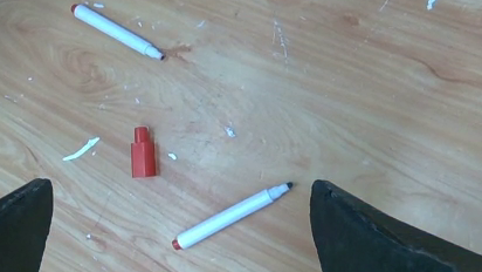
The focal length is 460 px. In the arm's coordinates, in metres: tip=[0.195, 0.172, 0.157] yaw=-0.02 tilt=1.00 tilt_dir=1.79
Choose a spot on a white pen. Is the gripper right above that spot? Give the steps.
White pen: at (261, 199)
Spot straight below the gripper: (253, 181)
Offset right in the picture ≈ 0.006 m
Offset up in the picture ≈ -0.011 m
Picture right, in the arm's axes = (cos(yaw), sin(yaw)) = (cos(-0.02), sin(-0.02)) = (1.000, -0.020)
Picture up, in the arm's axes = (-sin(yaw), cos(yaw)) = (0.020, 1.000)
Move = offset right * picture right + offset up * picture up = 0.006 * (1.000, -0.020) + (-0.011) * (0.020, 1.000) = (0.006, -0.011) m
Target = tip + move = (0.195, 0.172) + (0.006, -0.011) = (0.201, 0.161) m
Length of the move = sqrt(0.006^2 + (-0.011)^2) = 0.013 m
Lined up (within 0.02 m)? 0.013 < 0.02, so yes
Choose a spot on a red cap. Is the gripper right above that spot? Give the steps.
Red cap: at (142, 149)
Spot straight below the gripper: (253, 181)
Offset right in the picture ≈ -0.071 m
Offset up in the picture ≈ 0.021 m
Picture right, in the arm's axes = (cos(yaw), sin(yaw)) = (cos(-0.02), sin(-0.02)) = (1.000, -0.020)
Picture up, in the arm's axes = (-sin(yaw), cos(yaw)) = (0.020, 1.000)
Move = offset right * picture right + offset up * picture up = -0.071 * (1.000, -0.020) + 0.021 * (0.020, 1.000) = (-0.071, 0.022) m
Target = tip + move = (0.195, 0.172) + (-0.071, 0.022) = (0.124, 0.194) m
Length of the move = sqrt((-0.071)^2 + 0.022^2) = 0.074 m
Lined up (within 0.02 m)? 0.074 >= 0.02, so no
